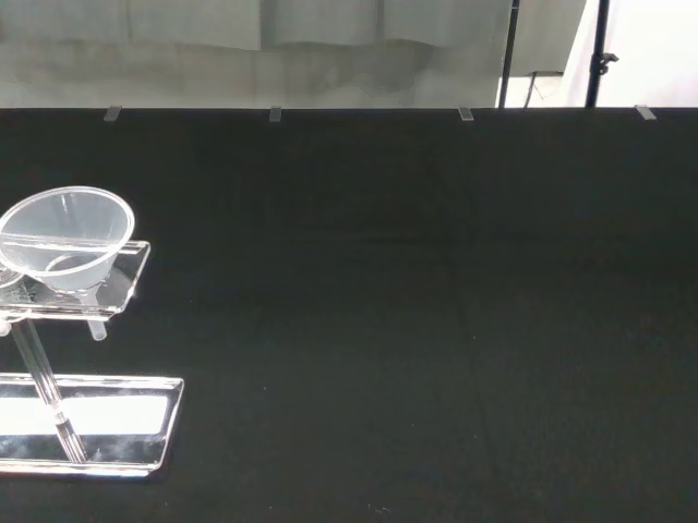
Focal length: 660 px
pixel column 100, row 223 / pixel column 331, row 271 distance (cm): 32
the funnel near column 67, row 236 range from camera (cm): 49
straight-line distance pixel column 650, row 394 to the funnel near column 67, row 236 (cm): 53
which farther pixel column 601, row 457 vs pixel column 100, row 223: pixel column 601, row 457
